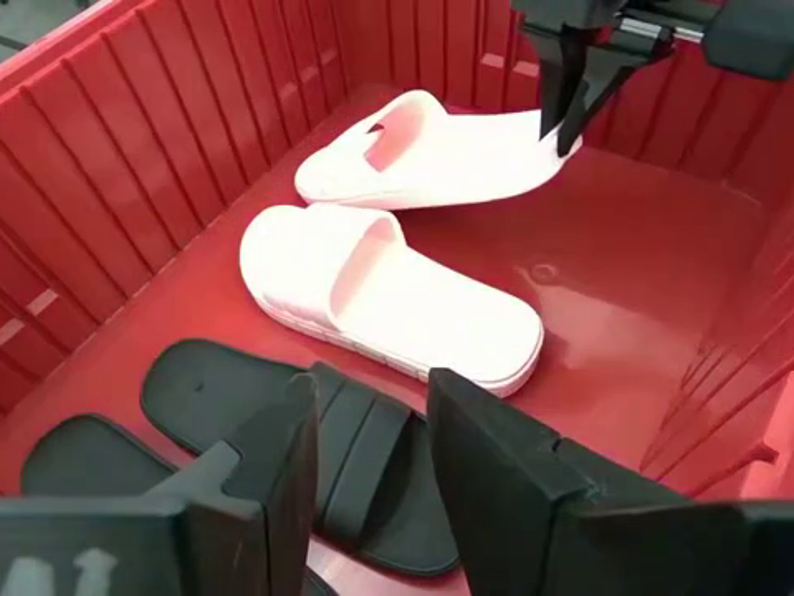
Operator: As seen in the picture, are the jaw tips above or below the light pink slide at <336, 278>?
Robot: In the picture, the jaw tips are below the light pink slide at <336, 278>.
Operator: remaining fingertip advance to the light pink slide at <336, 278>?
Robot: Roughly 9.9 in ahead of the tips.
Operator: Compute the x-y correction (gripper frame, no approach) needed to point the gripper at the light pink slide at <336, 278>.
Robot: You'd move 0.2 in left and 2.1 in down.
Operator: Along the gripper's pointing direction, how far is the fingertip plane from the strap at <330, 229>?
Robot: 11.3 in ahead.
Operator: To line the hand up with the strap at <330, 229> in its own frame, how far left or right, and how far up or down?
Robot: You'd move 0.4 in left and 1.1 in down.
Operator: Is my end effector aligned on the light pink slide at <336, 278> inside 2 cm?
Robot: No.
